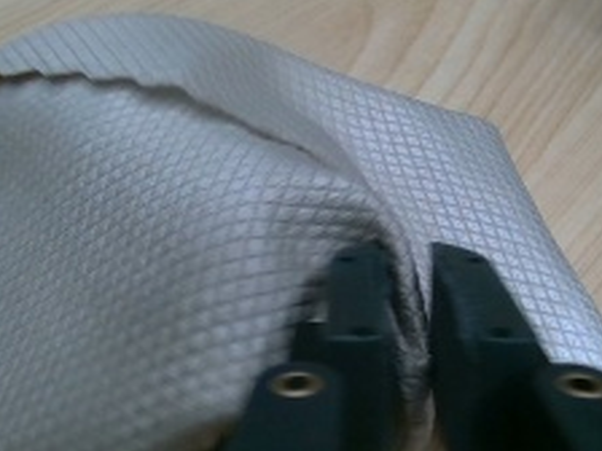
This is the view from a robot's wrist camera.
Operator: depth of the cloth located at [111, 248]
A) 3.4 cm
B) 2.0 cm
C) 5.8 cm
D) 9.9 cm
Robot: D) 9.9 cm
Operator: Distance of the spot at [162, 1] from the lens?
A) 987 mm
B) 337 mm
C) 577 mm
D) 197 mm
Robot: D) 197 mm
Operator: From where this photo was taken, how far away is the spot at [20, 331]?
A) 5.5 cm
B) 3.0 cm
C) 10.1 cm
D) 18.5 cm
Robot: C) 10.1 cm
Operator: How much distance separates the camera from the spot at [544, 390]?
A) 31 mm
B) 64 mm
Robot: B) 64 mm
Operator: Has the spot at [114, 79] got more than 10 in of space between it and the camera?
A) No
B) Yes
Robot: A) No
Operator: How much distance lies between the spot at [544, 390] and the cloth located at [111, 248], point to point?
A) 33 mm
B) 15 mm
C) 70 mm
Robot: C) 70 mm
